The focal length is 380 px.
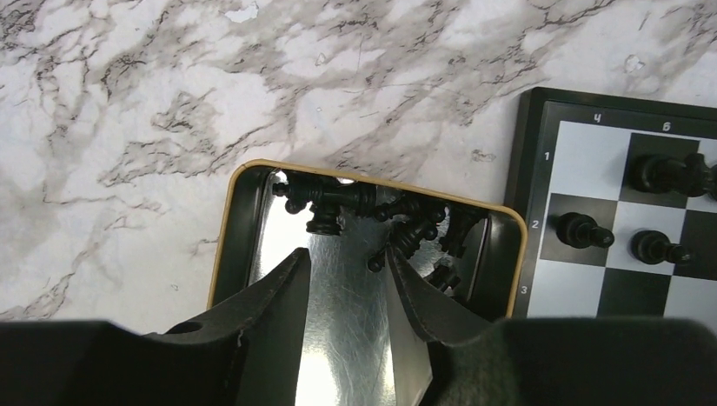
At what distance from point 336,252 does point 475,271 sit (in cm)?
7.1

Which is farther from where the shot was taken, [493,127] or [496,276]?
[493,127]

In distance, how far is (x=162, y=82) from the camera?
0.190m

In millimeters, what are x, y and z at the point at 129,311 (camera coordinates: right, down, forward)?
(-122, 58, 201)

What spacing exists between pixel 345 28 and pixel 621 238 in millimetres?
165

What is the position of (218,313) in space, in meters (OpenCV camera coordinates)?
(-0.031, 0.024, 0.083)

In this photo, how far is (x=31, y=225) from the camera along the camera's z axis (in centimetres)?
19.8

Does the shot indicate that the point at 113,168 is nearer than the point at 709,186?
No

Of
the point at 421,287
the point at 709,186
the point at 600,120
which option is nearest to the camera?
the point at 421,287

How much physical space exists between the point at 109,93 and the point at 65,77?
0.023m

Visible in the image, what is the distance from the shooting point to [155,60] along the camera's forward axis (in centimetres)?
18.9

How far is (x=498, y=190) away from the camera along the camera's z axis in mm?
188

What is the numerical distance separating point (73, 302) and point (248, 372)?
0.618 feet

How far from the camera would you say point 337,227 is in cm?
18.3

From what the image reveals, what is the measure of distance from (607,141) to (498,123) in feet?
0.160

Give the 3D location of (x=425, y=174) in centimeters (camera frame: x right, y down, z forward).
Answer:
(3.4, -1.4, 18.9)

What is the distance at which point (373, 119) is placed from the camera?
188 mm

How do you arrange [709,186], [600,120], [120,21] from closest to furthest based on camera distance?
1. [709,186]
2. [600,120]
3. [120,21]

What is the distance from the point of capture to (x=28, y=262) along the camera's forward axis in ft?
0.657

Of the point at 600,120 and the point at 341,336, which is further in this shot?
the point at 341,336

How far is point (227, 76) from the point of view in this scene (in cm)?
18.9

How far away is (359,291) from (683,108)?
0.174 metres

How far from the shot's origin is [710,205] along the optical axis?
6.66 inches
